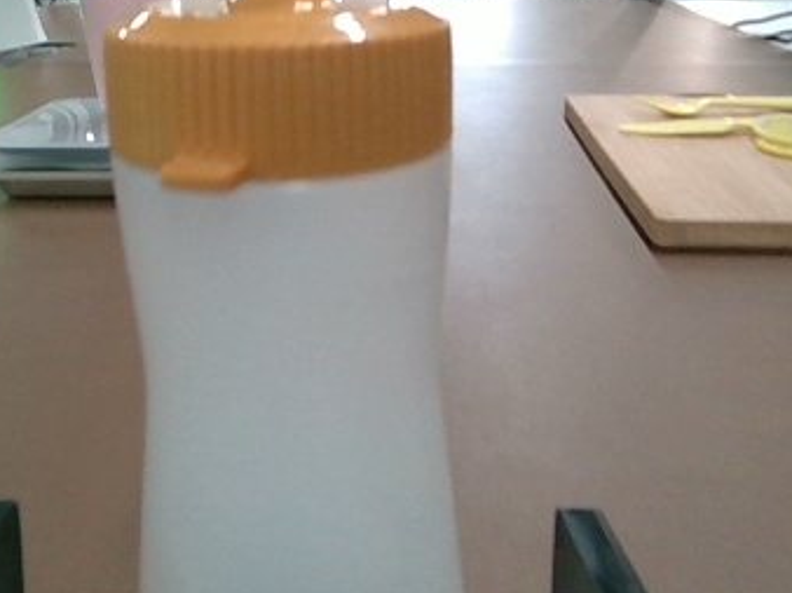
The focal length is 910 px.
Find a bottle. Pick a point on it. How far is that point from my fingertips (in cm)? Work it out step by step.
Where the fingertips would meet: at (295, 524), depth ≈ 16.4 cm
Bottle: at (284, 120), depth ≈ 11.8 cm
Forward = object depth - fingertip depth = 11.8 - 16.4 = -4.6 cm
Right of the fingertips ≈ 0.2 cm
Down from the fingertips ≈ -6.9 cm
Straight-line distance = sqrt(forward^2 + right^2 + down^2) = sqrt((-4.6)^2 + 0.2^2 + (-6.9)^2) = 8.3 cm
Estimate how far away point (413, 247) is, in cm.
13.2
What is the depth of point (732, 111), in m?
0.702
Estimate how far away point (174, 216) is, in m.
0.125
